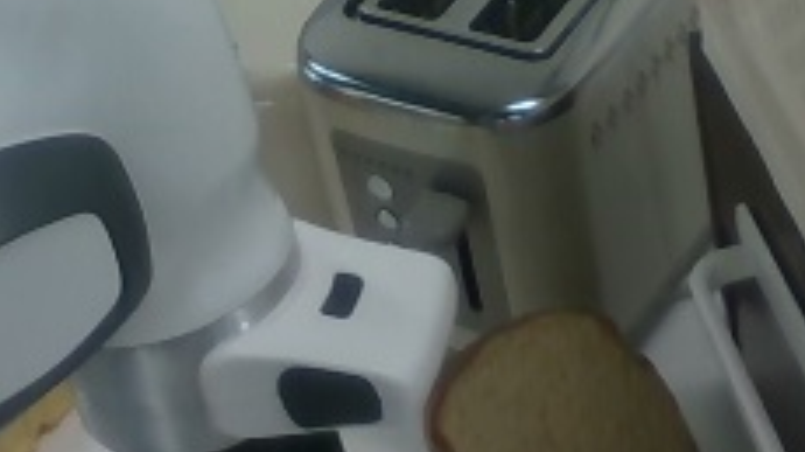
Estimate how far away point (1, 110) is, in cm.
60.5
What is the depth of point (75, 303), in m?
0.605
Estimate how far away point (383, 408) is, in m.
0.655
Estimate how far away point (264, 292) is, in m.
0.665
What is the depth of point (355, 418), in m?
0.660
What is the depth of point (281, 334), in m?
0.662
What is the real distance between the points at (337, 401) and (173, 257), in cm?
7.0
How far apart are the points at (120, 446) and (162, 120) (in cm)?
12.3
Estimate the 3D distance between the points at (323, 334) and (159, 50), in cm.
11.0
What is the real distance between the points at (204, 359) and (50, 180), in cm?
9.5
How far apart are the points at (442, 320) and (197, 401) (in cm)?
8.2
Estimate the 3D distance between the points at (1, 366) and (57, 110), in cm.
7.4
